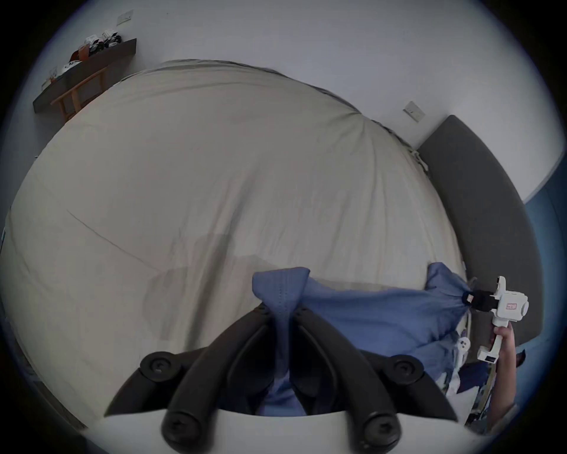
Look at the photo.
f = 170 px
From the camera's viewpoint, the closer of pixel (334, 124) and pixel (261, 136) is pixel (261, 136).
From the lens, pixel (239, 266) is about 21 centimeters away.
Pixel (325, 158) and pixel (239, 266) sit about 33 centimeters from each other.
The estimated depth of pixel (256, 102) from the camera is 43 centimeters.
